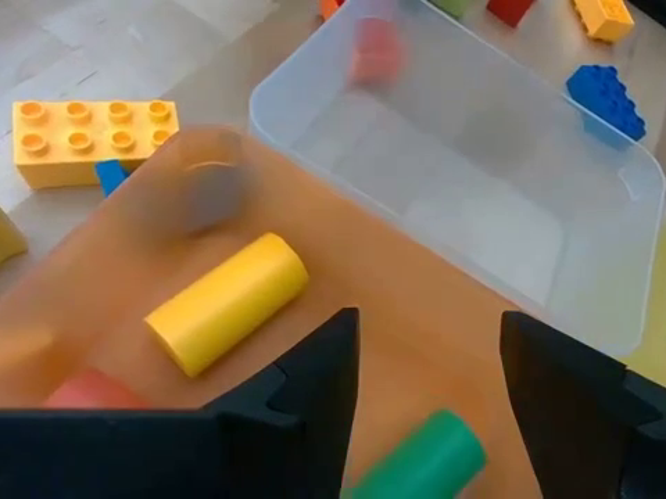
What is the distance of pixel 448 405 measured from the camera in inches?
8.25

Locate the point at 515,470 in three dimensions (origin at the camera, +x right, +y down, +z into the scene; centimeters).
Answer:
(8.6, 10.5, 20.2)

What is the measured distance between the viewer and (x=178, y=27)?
26.8cm

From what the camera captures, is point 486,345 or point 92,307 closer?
point 92,307

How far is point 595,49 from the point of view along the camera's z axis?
36.9 centimetres

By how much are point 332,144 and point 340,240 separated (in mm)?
89

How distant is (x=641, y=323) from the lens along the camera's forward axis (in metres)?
0.169

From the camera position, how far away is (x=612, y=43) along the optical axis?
38.0cm

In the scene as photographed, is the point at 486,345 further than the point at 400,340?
No

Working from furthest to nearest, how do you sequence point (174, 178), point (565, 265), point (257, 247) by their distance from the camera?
point (565, 265), point (257, 247), point (174, 178)

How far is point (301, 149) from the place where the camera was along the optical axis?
25.3 centimetres

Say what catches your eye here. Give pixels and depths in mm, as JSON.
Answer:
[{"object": "orange tray", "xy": [389, 277], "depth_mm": 192}, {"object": "yellow cylinder", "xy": [226, 301], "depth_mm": 179}, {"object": "green cylinder", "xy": [425, 455], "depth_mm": 172}]

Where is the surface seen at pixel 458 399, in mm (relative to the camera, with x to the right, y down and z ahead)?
(61, 73, 212)

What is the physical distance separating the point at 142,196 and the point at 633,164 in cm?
24.0

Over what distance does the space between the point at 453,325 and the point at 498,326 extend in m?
0.021

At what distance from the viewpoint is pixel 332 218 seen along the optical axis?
0.181 m

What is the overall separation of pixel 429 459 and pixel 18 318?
146 mm

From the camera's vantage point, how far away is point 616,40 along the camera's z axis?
0.384 meters
